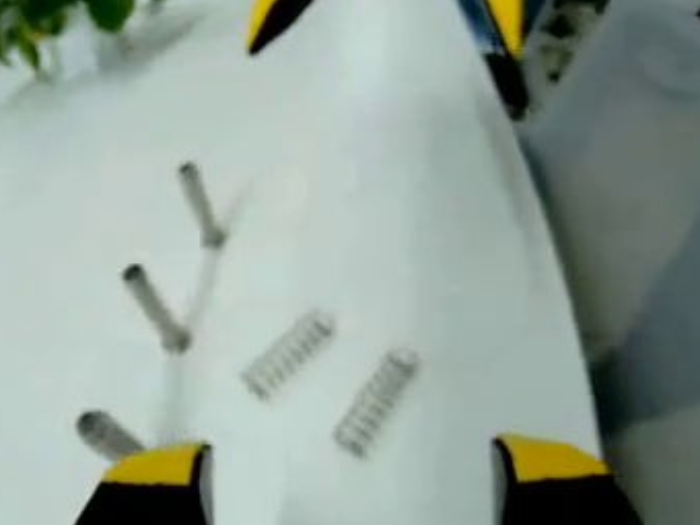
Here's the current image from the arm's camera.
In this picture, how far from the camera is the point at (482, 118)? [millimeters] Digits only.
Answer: 353
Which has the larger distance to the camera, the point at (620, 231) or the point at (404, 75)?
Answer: point at (404, 75)
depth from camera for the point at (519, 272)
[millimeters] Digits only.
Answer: 237
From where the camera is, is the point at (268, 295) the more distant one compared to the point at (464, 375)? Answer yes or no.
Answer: yes
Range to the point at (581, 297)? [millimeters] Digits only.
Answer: 254
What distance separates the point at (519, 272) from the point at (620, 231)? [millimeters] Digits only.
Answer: 75
